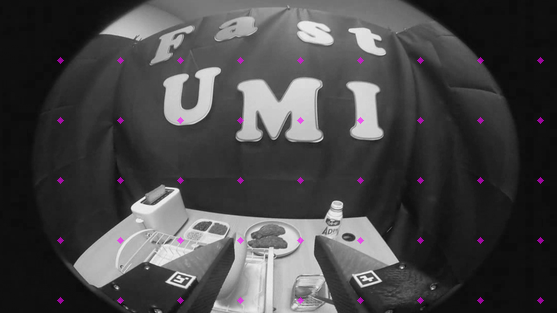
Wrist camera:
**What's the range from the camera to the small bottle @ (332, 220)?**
about 44.6 centimeters

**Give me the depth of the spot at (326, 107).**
about 62.9 centimeters

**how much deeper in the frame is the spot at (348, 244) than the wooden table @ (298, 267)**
about 9.9 centimeters

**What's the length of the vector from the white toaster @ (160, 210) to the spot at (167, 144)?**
about 38.4 centimeters

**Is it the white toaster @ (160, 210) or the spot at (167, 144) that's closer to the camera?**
the white toaster @ (160, 210)

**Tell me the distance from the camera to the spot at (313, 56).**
about 59.6 centimeters

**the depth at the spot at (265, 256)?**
about 40.9 centimeters

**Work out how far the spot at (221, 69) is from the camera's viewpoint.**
about 61.5 centimeters

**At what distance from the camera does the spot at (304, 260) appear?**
about 42.2 centimeters

